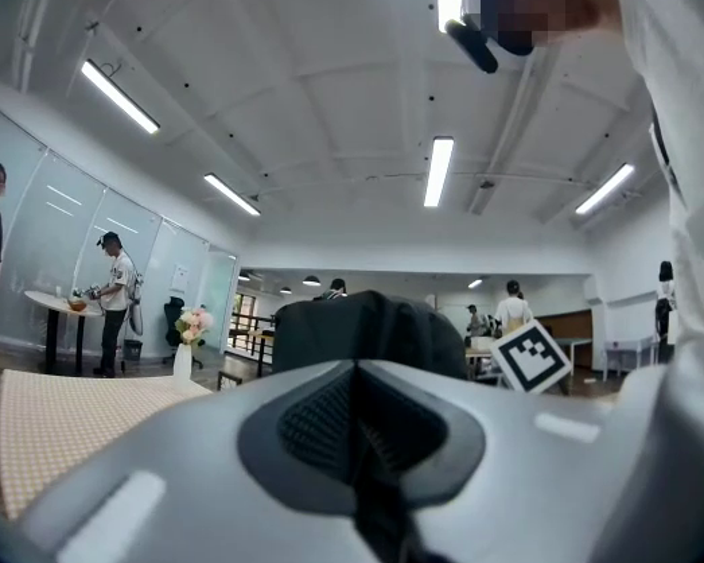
Which sits in front relative to the camera, the point at x=447, y=143 or the point at x=381, y=174? the point at x=447, y=143
What's the camera's distance to the point at x=318, y=70? 1.53 m
please estimate depth for the point at x=198, y=371 2.49 m
Which object lies further away from the lens, the point at x=179, y=163 or the point at x=222, y=302? the point at x=222, y=302
How far does the point at x=452, y=209 lie from the point of view of this shot? 3.68 m
Give an estimate of the distance between the point at x=179, y=163 and the point at x=198, y=371. 3.49 m
